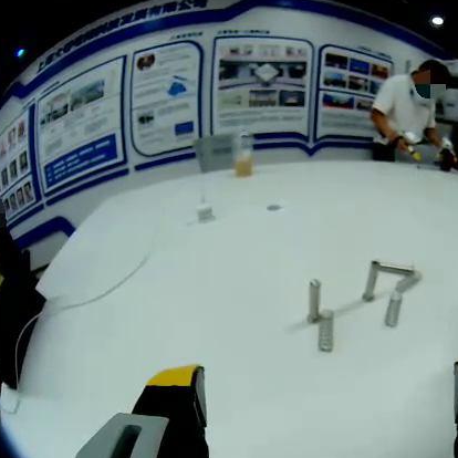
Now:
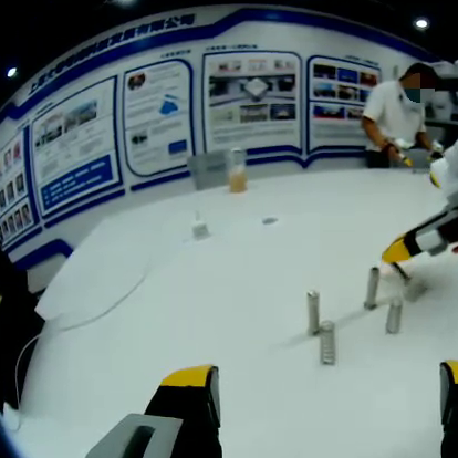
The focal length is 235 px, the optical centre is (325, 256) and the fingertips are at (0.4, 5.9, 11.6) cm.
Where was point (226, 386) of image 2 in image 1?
[222, 371]
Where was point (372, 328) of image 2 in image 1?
[370, 319]
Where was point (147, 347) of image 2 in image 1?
[147, 330]
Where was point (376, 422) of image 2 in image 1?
[370, 409]
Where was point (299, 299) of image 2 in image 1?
[300, 287]
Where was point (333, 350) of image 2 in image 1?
[331, 338]
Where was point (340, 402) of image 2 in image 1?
[336, 388]
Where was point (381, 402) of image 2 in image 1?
[375, 390]
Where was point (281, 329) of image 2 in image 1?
[281, 315]
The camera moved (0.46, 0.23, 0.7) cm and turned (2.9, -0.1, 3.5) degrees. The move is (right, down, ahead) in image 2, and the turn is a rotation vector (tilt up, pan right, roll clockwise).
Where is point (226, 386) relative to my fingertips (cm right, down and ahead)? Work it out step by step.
Same point in image 1: (222, 371)
Lens distortion: too large to triangulate
Depth ≈ 19.2 cm
Right of the camera ≈ -9.8 cm
Down from the camera ≈ 12.9 cm
Offset = (right, down, depth) − fingertips = (-9.8, 12.9, 19.2) − (0.4, 5.9, 11.6) = (-10.2, 7.0, 7.6) cm
Would closing now pinch that exact spot? no
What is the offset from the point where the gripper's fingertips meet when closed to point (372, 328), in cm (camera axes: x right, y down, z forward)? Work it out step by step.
Same point in image 1: (370, 319)
Lens distortion: small
Without the rotation = (370, 319) rotated by (-2.9, 0.1, -3.5) degrees = (375, 329)
Disparity in x = 375 − 372 = 3 px, too small to triangulate
Depth ≈ 26.8 cm
Right of the camera ≈ 5.7 cm
Down from the camera ≈ 8.6 cm
Offset = (right, down, depth) − fingertips = (5.7, 8.6, 26.8) − (0.4, 5.9, 11.6) = (5.3, 2.7, 15.2) cm
Would closing now pinch that exact spot? no
